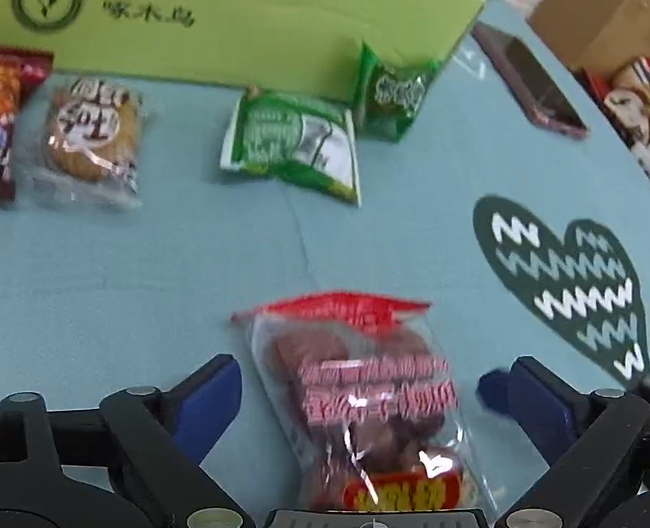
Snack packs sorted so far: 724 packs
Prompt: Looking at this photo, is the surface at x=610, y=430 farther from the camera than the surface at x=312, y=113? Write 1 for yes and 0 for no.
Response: 0

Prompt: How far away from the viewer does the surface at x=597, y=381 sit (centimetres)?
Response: 26.3cm

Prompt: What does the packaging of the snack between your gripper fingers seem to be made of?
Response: It seems to be made of clear plastic with printed red parts.

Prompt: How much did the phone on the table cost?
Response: I can't tell the phone's price from a photo.

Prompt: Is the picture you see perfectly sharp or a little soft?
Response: A little soft.

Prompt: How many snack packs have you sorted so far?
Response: I have sorted 724 packs so far.

